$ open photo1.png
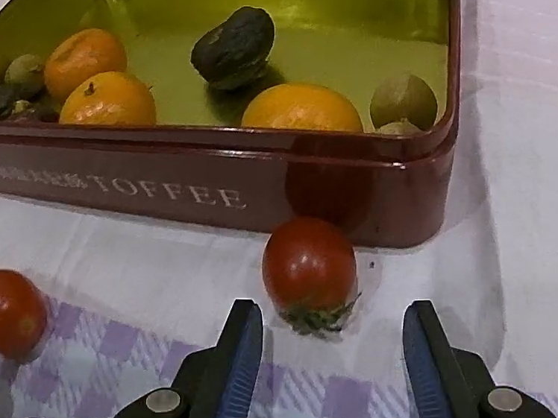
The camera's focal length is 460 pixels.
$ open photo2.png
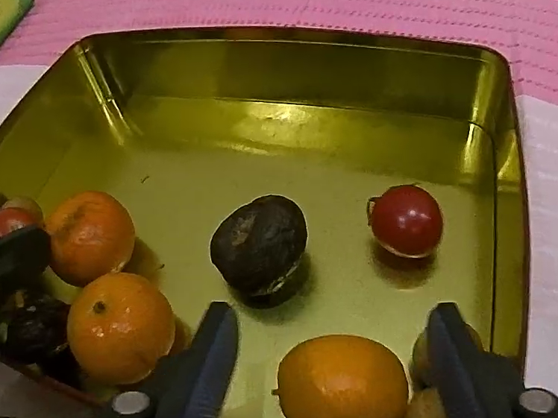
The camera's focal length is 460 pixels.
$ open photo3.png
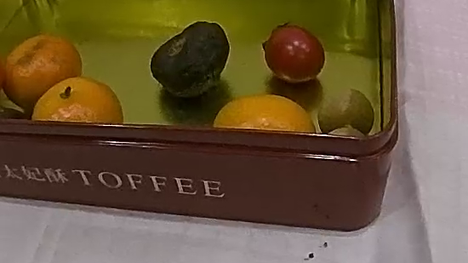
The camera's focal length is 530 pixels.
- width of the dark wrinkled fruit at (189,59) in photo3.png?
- 3.8 centimeters.
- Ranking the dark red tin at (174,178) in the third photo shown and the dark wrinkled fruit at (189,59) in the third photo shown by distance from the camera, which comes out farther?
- The dark wrinkled fruit.
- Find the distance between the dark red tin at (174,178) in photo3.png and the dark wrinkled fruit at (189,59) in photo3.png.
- 6.8 centimeters.
